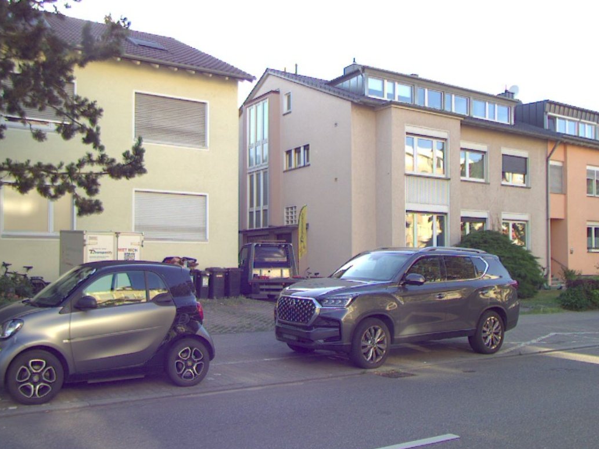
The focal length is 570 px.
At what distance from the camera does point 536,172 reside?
31.2 meters

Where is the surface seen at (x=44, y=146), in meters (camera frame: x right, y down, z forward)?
(-7.75, -2.27, 16.87)

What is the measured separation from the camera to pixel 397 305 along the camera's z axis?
30.3 ft

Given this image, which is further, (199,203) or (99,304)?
(199,203)

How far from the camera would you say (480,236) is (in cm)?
2497

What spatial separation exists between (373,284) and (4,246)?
1216cm

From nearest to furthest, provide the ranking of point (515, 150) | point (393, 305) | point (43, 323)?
point (43, 323) → point (393, 305) → point (515, 150)

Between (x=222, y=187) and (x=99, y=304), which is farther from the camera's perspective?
(x=222, y=187)

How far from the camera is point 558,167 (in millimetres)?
32561

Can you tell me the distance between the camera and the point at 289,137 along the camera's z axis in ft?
89.7

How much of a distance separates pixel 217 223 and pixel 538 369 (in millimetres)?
13510

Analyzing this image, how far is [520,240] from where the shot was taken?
3052cm

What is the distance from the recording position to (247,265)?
2089 cm

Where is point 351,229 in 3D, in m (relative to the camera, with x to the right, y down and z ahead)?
(2.09, 0.22, 23.73)

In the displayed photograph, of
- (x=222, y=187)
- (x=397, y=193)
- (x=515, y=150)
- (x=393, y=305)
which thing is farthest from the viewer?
(x=515, y=150)

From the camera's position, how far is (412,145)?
24.8 m

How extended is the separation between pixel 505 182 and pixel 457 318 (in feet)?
70.4

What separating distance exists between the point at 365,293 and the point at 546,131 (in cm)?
2532

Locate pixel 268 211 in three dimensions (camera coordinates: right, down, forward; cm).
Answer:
(-152, -60, 2782)

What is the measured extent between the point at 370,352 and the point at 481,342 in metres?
2.72

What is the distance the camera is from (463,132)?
28.0m

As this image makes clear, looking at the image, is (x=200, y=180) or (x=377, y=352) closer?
(x=377, y=352)

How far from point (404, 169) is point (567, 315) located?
9652 millimetres
